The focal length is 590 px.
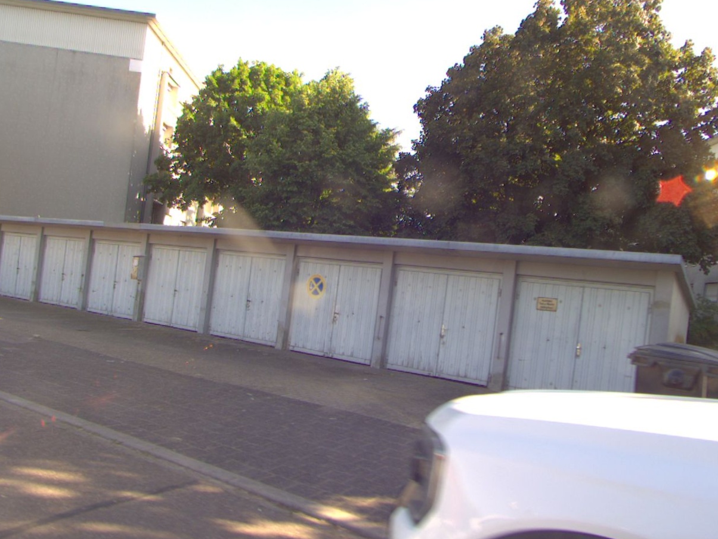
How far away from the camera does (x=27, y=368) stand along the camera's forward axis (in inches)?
337

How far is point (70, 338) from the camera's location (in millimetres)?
12493

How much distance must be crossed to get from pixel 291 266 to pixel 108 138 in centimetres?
2684

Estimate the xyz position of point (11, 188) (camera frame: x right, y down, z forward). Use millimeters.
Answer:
(-21190, -4664, 36563)

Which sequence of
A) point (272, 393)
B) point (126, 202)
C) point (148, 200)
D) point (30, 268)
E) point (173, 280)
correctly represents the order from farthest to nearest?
1. point (148, 200)
2. point (126, 202)
3. point (30, 268)
4. point (173, 280)
5. point (272, 393)

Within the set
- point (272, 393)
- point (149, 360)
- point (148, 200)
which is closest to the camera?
point (272, 393)

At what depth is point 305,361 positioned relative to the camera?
13.2m

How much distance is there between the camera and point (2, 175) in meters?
36.6

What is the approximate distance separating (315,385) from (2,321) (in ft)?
29.3

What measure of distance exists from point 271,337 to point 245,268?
1.99 m

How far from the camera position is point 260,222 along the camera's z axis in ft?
89.7

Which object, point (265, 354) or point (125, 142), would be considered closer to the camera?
point (265, 354)

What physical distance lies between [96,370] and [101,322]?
866cm

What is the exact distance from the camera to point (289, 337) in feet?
48.4

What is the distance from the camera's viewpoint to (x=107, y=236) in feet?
62.4

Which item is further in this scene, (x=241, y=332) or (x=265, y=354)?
(x=241, y=332)

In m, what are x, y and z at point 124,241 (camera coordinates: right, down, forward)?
(-7.32, -0.82, 18.52)

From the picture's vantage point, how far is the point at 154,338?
1472 cm

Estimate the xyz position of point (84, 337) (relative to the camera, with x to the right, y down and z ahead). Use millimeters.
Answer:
(-6114, 1466, 13151)

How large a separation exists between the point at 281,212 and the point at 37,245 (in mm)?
10208

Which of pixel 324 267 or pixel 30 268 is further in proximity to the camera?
pixel 30 268

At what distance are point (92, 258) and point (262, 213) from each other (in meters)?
9.06

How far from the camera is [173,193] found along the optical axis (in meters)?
33.2
